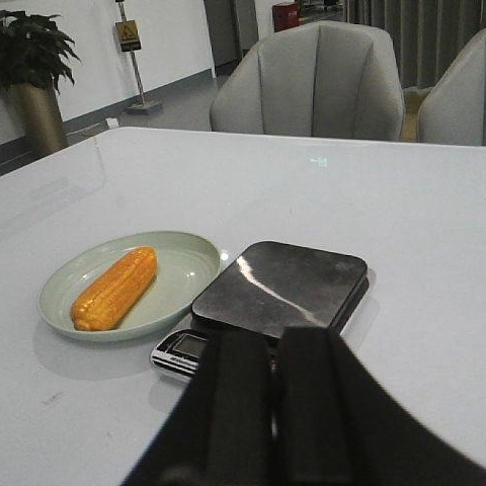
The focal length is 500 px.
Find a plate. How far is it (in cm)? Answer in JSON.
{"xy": [188, 258], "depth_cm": 60.1}
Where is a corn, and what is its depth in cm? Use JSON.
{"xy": [107, 299], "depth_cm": 49.0}
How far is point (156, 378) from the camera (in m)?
0.444
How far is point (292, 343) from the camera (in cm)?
10.6
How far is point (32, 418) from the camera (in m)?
0.420
